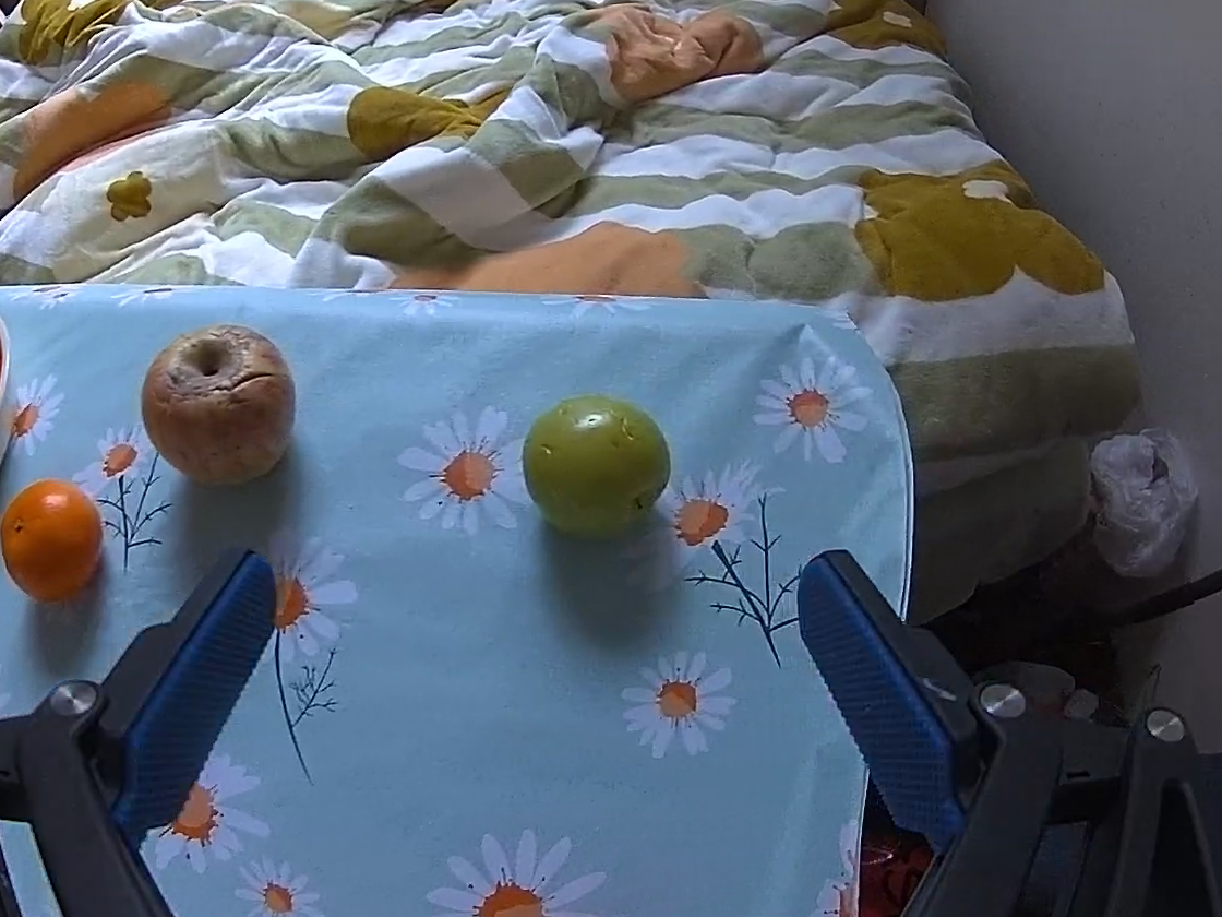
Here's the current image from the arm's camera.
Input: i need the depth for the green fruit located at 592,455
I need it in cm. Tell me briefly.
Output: Looking through the camera, the green fruit located at 592,455 is about 23.3 cm away.
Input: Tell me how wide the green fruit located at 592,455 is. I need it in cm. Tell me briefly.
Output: The real width of the green fruit located at 592,455 is roughly 5.2 cm.
